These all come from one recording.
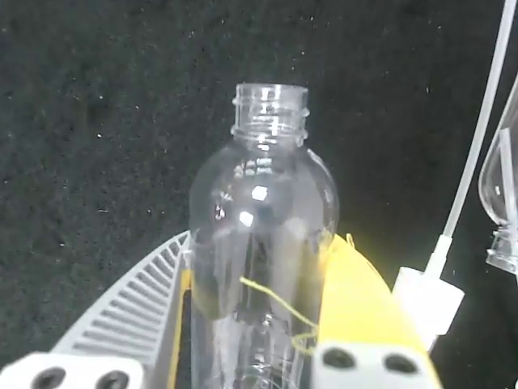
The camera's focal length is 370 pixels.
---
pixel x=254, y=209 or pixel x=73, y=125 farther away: pixel x=73, y=125
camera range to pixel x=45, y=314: 5.9 inches
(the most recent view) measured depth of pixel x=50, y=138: 5.8 inches
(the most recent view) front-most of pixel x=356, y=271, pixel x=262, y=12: pixel x=356, y=271
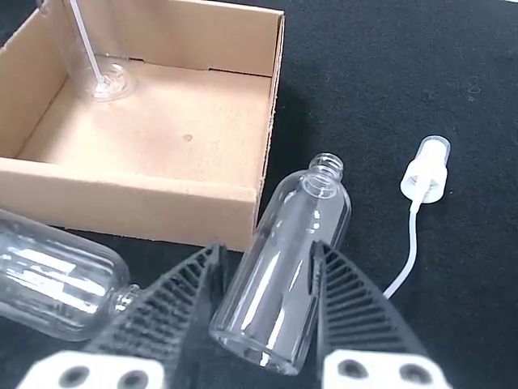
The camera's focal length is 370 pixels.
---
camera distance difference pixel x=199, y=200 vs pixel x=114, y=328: 2.4 inches
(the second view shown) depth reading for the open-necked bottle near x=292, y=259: 6.4 inches
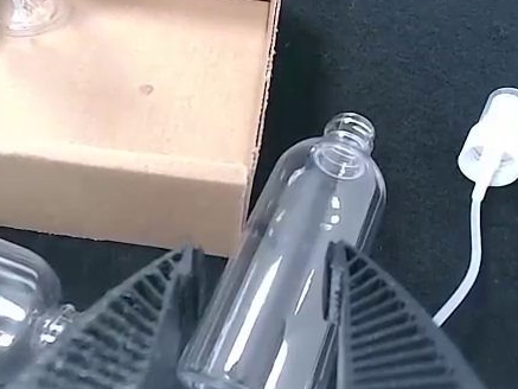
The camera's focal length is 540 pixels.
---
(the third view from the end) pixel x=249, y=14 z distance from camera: 5.7 inches
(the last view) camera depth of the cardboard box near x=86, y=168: 5.9 inches
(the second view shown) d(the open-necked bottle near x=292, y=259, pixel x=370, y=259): 2.4 inches
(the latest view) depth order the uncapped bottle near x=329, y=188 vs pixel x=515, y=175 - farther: pixel x=515, y=175
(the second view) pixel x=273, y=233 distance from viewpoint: 6.6 inches
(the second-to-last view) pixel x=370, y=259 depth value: 7.9 inches
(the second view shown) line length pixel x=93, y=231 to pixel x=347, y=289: 5.7 inches
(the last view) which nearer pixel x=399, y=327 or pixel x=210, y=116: pixel x=399, y=327
